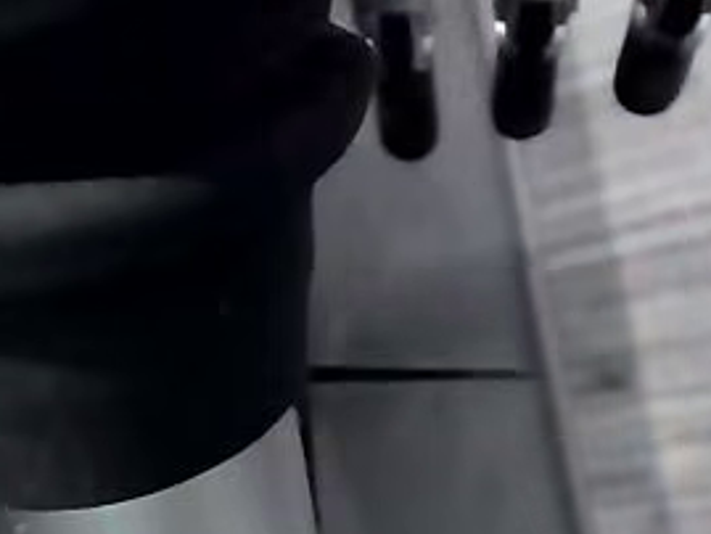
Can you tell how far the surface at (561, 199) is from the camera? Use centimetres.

Somewhere near 59.9 cm.

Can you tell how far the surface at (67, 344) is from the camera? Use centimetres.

Somewhere near 5.9 cm.

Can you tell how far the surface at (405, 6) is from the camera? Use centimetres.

Somewhere near 13.1 cm.

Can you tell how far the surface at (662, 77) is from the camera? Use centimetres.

Somewhere near 15.2 cm.

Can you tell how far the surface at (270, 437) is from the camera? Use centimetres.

Somewhere near 7.2 cm.

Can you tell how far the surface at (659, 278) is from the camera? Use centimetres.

Somewhere near 55.4 cm.

